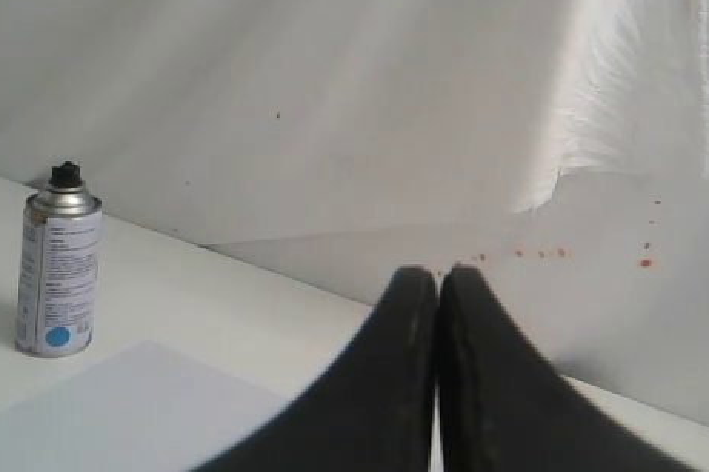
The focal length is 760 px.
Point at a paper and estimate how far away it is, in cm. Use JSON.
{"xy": [113, 434], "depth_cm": 57.4}
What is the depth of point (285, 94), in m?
0.83
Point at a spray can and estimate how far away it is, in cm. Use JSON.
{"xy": [57, 269], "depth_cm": 63.6}
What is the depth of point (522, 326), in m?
0.79
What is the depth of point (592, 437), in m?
0.07
